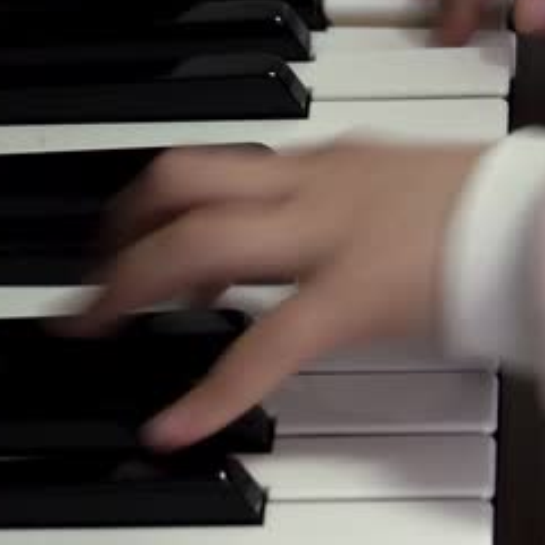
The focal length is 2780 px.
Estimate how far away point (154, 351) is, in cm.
67.2
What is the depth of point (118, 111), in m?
0.739
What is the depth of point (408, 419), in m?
0.666
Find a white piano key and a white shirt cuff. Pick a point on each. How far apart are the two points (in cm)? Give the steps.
White piano key: pixel (238, 297), depth ~ 69.4 cm
White shirt cuff: pixel (498, 249), depth ~ 66.3 cm
Difference in the image plane ~ 6.4 cm
Depth difference = 69.4 - 66.3 = 3.1 cm
Straight-line distance = sqrt(difference in the image plane**2 + depth difference**2) = sqrt(6.4**2 + 3.1**2) = 7.1 cm
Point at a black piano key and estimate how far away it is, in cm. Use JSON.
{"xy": [59, 491], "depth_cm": 64.5}
